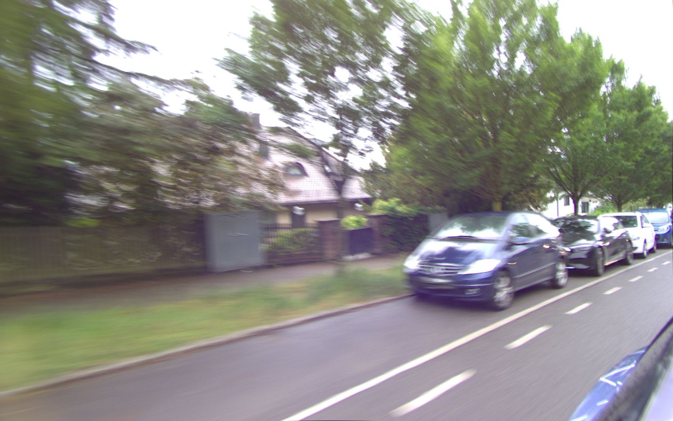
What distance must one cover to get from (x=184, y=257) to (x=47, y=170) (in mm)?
3234

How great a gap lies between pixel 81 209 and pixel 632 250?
1547cm

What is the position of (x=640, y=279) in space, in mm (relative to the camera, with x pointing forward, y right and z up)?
(7748, 6882, -1563)

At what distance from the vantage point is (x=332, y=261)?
36.1 feet

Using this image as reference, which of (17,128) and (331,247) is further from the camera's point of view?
(331,247)

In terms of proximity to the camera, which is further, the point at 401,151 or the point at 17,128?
the point at 401,151

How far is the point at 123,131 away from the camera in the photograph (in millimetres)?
7022

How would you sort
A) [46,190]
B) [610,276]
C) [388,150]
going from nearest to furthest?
[46,190]
[610,276]
[388,150]

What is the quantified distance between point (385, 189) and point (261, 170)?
8688 millimetres

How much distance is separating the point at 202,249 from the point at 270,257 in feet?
6.42

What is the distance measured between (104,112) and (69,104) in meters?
1.48

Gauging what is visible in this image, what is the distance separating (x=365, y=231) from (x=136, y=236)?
709cm

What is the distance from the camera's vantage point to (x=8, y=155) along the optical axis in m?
6.79

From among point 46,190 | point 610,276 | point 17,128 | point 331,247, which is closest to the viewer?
point 17,128

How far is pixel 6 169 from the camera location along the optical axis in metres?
6.00

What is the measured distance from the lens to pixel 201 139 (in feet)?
22.5

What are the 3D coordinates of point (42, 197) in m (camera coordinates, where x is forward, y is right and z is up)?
(6.82, -5.68, 0.17)

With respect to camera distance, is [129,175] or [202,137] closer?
[202,137]

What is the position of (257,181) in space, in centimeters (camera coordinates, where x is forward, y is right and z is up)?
(1156, -247, 79)

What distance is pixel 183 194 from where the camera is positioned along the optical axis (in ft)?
28.7

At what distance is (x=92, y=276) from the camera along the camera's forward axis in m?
7.38

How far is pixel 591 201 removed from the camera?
45.0 meters

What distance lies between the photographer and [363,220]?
14920 millimetres
